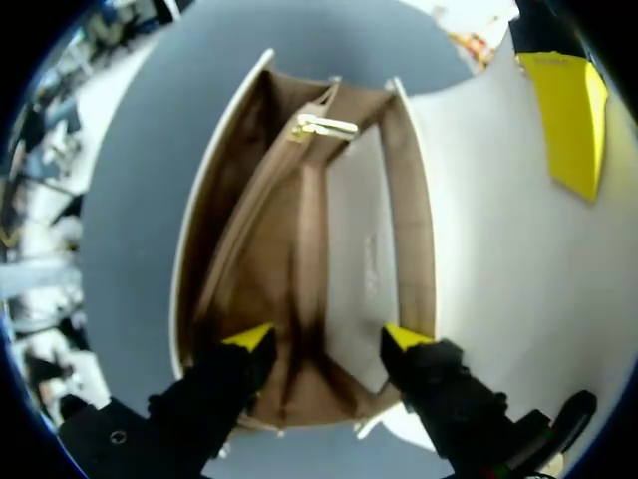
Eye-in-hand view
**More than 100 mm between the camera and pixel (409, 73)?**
yes

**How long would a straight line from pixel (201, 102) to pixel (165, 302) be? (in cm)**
22

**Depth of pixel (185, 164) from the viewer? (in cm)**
16

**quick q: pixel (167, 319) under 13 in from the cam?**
yes

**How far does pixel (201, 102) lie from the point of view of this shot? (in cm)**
16

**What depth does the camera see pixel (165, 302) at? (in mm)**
152

